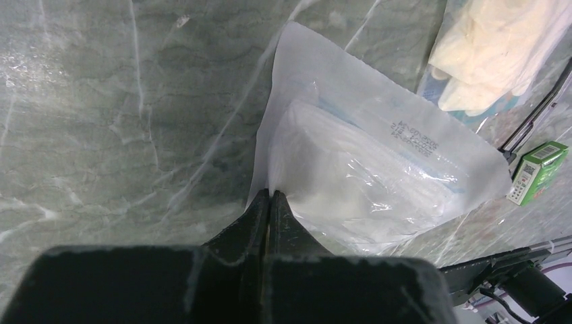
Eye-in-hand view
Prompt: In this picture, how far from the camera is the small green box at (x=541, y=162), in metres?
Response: around 0.244 metres

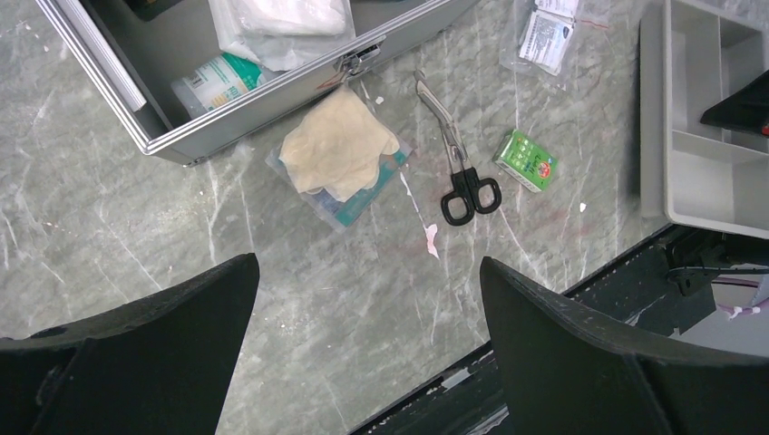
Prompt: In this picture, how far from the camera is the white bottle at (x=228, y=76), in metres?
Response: around 0.257 metres

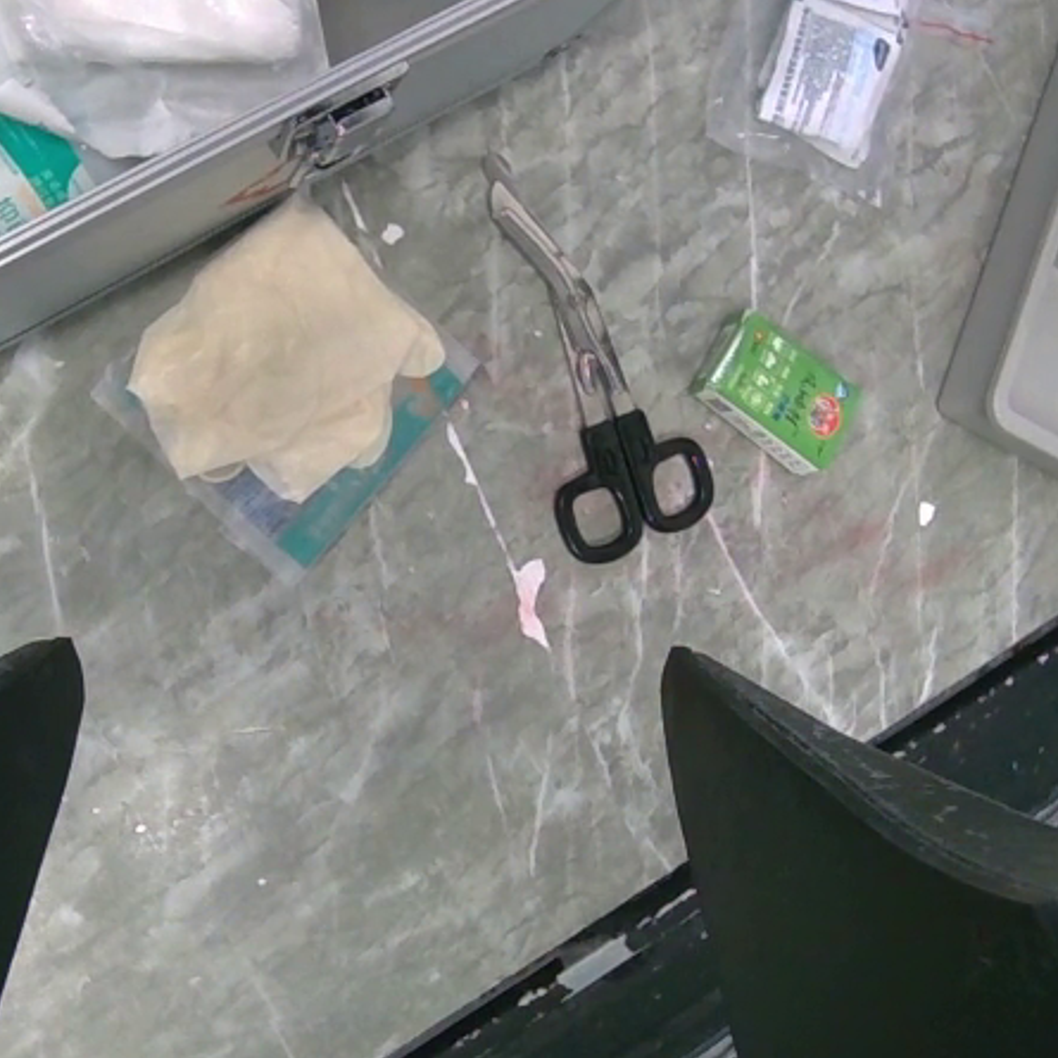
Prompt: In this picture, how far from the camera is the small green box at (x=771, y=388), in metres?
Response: around 0.363 metres

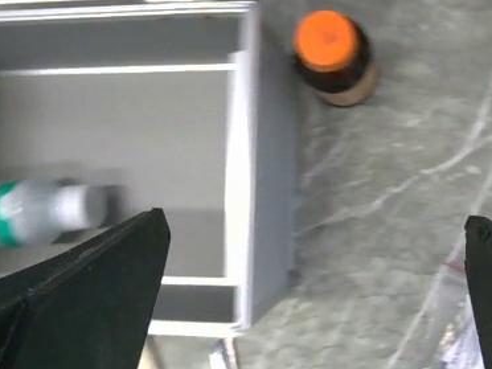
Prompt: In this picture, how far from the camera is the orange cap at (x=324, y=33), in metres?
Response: around 0.291 metres

